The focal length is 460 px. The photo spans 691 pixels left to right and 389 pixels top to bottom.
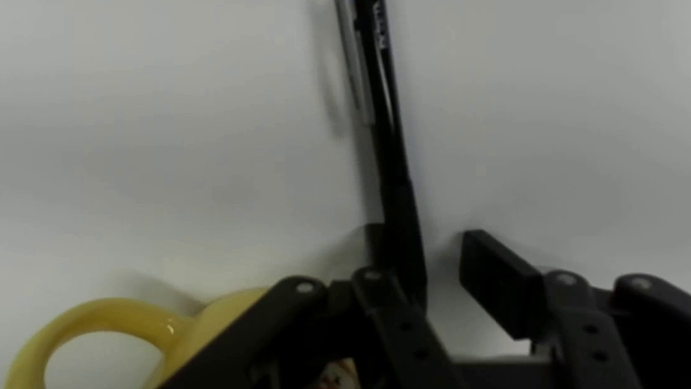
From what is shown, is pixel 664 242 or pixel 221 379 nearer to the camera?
pixel 221 379

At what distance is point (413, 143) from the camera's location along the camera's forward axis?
154 mm

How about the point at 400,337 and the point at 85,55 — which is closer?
the point at 400,337

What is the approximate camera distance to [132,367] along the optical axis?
0.20 m

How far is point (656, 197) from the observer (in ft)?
0.50

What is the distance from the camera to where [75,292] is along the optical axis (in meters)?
0.19

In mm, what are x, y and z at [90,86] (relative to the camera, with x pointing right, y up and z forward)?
(-86, 36, 156)

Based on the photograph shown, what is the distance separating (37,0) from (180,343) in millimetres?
121

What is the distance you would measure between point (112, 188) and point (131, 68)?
0.04 meters

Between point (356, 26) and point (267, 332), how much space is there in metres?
0.09

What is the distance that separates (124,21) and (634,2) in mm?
153

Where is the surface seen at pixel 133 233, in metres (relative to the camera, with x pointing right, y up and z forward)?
(-0.081, -0.015, 0.176)

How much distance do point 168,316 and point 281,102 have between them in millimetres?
87

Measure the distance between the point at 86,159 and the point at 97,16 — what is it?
5.0 centimetres

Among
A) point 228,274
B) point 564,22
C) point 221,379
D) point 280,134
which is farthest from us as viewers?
point 228,274

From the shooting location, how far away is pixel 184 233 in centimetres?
17.4

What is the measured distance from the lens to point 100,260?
18.2 centimetres

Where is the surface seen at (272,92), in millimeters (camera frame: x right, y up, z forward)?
(-24, 33, 152)

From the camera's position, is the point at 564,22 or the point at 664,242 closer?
the point at 564,22

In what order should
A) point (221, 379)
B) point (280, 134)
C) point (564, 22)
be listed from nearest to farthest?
point (221, 379), point (564, 22), point (280, 134)

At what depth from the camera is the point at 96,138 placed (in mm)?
163

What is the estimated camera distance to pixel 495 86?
0.14 metres

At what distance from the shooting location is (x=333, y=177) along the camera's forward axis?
16.1cm
